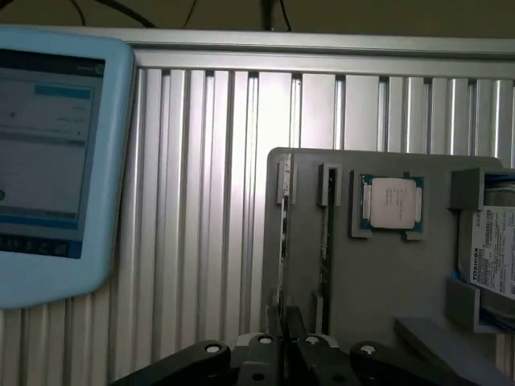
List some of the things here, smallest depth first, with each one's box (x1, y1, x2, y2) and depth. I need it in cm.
1. light blue tablet device: [0, 27, 134, 309]; 25.9 cm
2. gray plastic tray: [262, 149, 502, 358]; 27.7 cm

